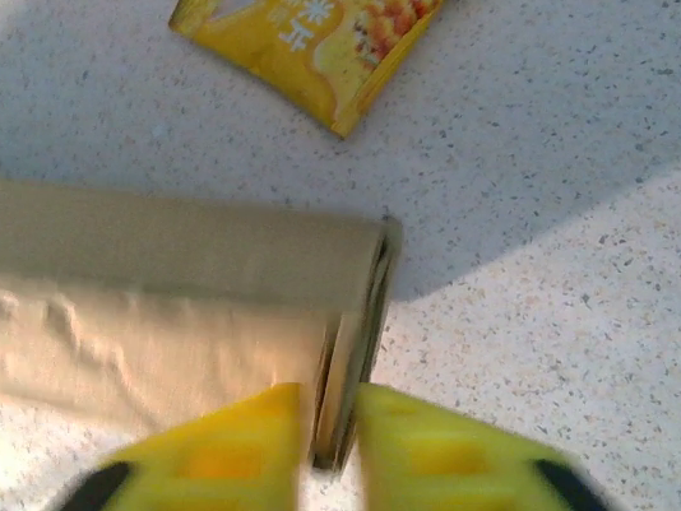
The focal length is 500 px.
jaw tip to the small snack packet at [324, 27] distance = 0.219 m
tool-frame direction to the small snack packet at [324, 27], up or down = up
